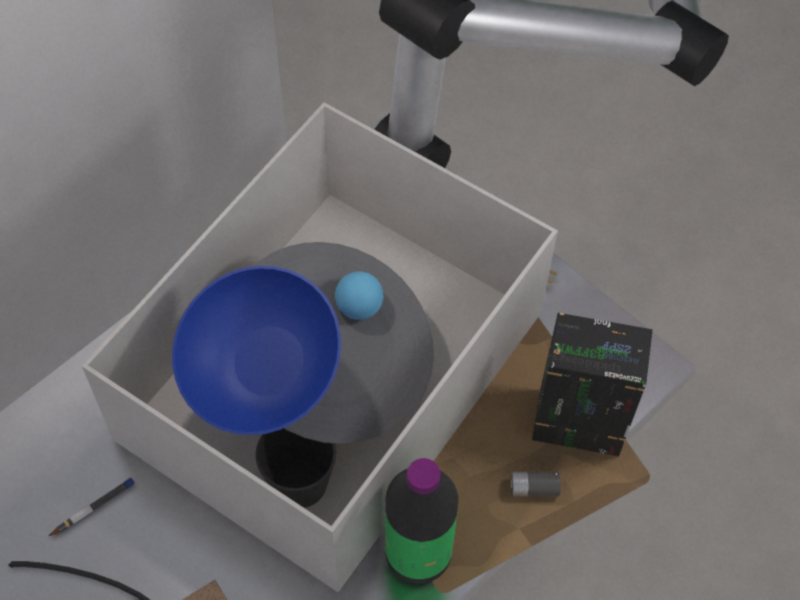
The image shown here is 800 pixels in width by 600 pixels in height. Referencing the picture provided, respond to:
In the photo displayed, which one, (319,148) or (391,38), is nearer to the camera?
(319,148)

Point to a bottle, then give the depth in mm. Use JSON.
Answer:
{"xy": [420, 522], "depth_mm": 1200}

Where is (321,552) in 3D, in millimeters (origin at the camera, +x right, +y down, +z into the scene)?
(-75, 243, 1249)

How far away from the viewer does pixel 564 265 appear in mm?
1529

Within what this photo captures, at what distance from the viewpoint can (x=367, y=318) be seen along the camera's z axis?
140.3 centimetres

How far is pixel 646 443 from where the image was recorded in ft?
7.418

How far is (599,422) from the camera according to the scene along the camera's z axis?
1344 millimetres

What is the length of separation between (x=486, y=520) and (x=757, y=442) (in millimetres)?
1045

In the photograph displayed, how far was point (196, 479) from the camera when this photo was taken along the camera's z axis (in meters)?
1.323

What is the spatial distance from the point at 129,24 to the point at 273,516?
624 millimetres

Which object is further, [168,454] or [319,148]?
[319,148]

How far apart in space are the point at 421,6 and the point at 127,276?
2.472 ft

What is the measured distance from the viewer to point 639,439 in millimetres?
2265

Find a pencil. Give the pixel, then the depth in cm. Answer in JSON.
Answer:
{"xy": [93, 506], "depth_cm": 136.0}

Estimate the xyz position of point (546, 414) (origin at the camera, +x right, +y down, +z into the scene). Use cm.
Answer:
(15.3, 11.9, 135.3)

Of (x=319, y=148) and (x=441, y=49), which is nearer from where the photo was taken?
(x=441, y=49)

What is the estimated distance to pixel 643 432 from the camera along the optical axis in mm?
2272

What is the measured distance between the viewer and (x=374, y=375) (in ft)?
4.523

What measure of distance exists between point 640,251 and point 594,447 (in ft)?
3.694
